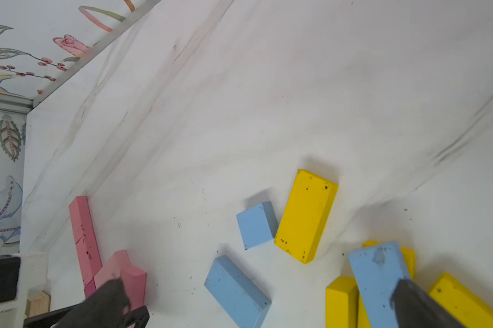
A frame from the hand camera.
Q1. From this view, does the yellow brick at (x=313, y=192) appear wider than 0.02 metres?
(1) No
(2) Yes
A1. 2

Q2. The light blue brick at (x=234, y=291): which way does the yellow brick at (x=313, y=192) have to move to get there, right or left?
(1) right
(2) left
A2. 2

Q3. Would a 0.06 metres gap between the fingers be wide enough for the light blue brick at (x=234, y=291)?
(1) Yes
(2) No
A3. 1

Q4. Against the light blue brick at (x=234, y=291), is the yellow brick at (x=313, y=192) down or up in the picture?
(1) down
(2) up
A4. 2

Q5. If someone slid the blue square at (x=258, y=224) over to the light blue brick at (x=234, y=291), would it travel up or down in the frame?
(1) up
(2) down
A5. 2

